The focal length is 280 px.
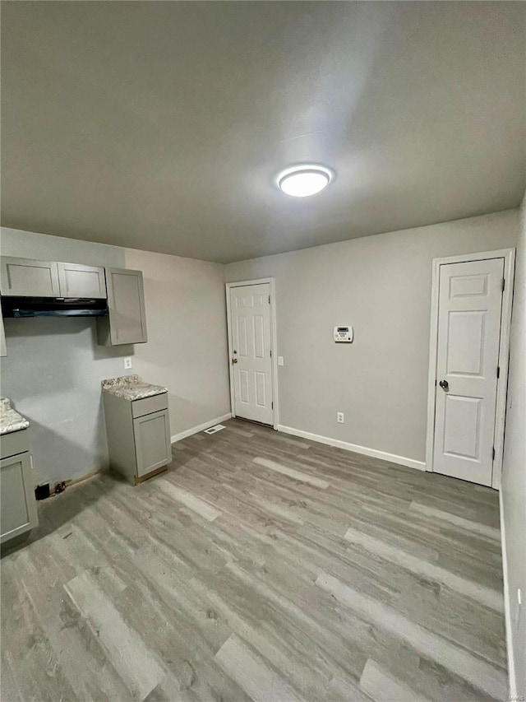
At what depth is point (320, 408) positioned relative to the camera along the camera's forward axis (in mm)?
3574

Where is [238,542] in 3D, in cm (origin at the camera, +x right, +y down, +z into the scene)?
(-18, 139, 205)

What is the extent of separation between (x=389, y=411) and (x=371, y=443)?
0.45 meters

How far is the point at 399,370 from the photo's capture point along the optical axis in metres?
2.96

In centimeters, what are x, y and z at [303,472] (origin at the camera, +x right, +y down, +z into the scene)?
(42, 126, 293)

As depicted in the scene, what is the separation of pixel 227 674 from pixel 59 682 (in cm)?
75

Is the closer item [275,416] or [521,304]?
[521,304]

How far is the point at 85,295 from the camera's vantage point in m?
2.55

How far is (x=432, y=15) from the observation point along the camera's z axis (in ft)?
2.55

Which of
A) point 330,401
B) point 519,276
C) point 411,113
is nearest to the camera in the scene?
point 411,113

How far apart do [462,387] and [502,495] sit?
2.96 feet

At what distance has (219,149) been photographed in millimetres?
1367

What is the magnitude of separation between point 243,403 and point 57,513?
253cm

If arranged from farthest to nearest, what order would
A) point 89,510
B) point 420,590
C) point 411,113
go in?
point 89,510 > point 420,590 > point 411,113

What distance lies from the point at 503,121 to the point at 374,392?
2415mm

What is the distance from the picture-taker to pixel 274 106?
1096 millimetres

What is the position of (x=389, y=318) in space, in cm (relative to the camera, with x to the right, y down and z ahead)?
(132, -34, 296)

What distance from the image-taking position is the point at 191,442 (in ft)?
12.2

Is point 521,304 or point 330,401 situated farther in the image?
point 330,401

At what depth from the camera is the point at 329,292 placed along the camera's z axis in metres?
3.34

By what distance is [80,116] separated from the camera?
112cm

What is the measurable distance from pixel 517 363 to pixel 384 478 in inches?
61.6

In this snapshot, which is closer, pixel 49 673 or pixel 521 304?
pixel 49 673
